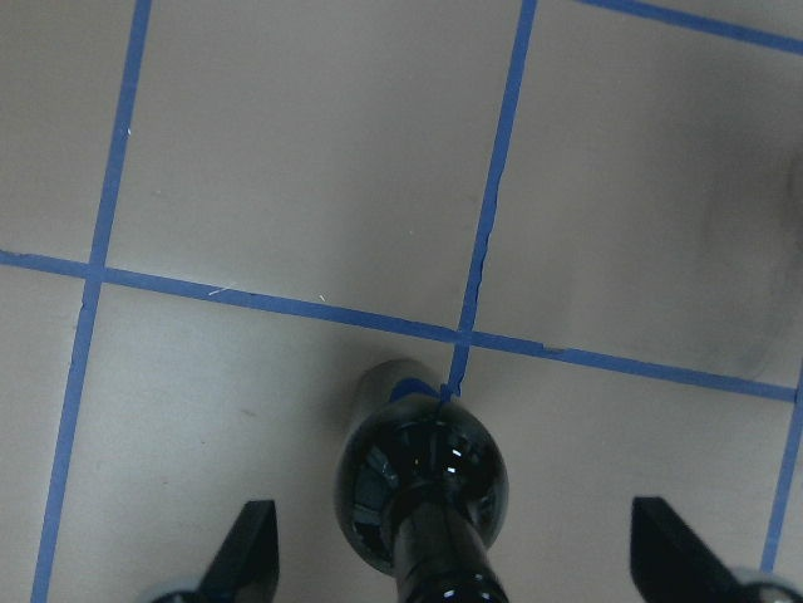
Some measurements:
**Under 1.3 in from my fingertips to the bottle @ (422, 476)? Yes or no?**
No

